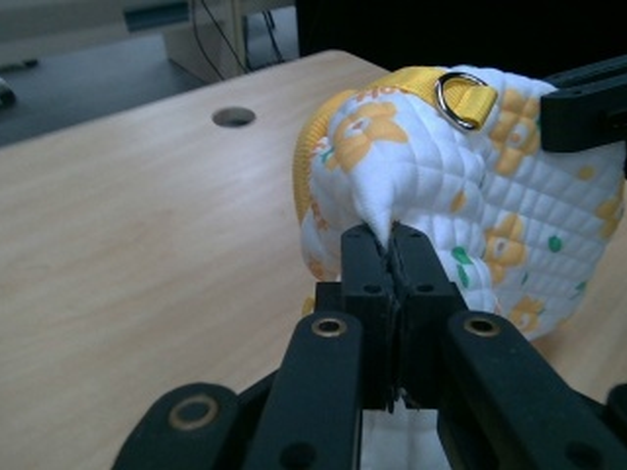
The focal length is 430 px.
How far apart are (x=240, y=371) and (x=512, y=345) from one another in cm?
22.9

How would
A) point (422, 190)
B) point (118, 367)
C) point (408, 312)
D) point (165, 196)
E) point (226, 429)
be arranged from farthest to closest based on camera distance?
1. point (165, 196)
2. point (118, 367)
3. point (422, 190)
4. point (408, 312)
5. point (226, 429)

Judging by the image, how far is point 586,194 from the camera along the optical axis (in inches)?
7.08

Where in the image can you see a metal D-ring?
(463, 98)

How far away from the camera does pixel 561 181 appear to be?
174mm

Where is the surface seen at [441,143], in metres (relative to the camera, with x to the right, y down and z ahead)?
(0.043, -0.030, 0.140)

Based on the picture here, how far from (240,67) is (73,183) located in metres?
1.361

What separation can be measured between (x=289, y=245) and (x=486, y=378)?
0.295 metres

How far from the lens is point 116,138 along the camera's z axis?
457 mm

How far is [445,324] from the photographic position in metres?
0.077

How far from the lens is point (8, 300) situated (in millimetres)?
305

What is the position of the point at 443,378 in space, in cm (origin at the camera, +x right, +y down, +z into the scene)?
(2.4, 2.6, 7.6)

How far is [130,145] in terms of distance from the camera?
0.447m

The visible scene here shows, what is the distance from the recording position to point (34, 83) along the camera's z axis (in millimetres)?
1715

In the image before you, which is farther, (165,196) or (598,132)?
(165,196)

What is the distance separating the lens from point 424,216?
129 mm

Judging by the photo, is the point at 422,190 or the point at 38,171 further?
the point at 38,171

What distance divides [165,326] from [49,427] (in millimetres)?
82
